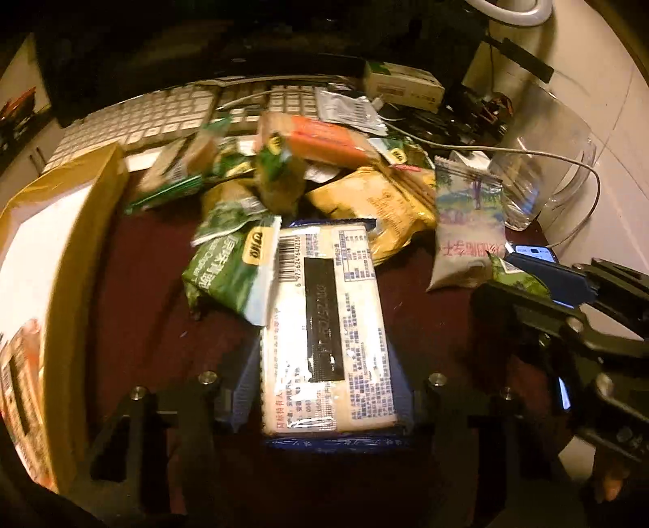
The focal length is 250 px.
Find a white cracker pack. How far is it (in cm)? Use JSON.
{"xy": [324, 325], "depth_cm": 10.8}
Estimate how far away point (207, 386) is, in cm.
7.2
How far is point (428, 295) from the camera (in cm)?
15.3
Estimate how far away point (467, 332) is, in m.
0.140
